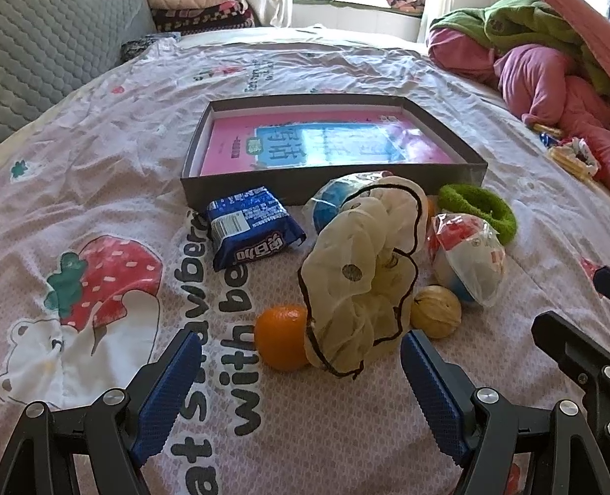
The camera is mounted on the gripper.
[request] Is the wrapped egg toy at (471, 259) nearer the camera than the printed bedsheet at (60, 188) is?
a) Yes
b) No
[reply] a
[request] does the shallow grey box at (276, 188) exceed 380 mm in distance from the camera
a) No
b) Yes
[reply] a
[request] Estimate how far from the lens the cream scrunchie at (362, 279) is.
a) 259 mm
b) 134 mm
[reply] b
[request] Is the separation between the blue snack packet at (252, 230) and the camera under 300 mm?
a) No
b) Yes
[reply] b
[request] What is the depth value of the walnut at (436, 311)?
a) 113 mm
b) 170 mm
[reply] b
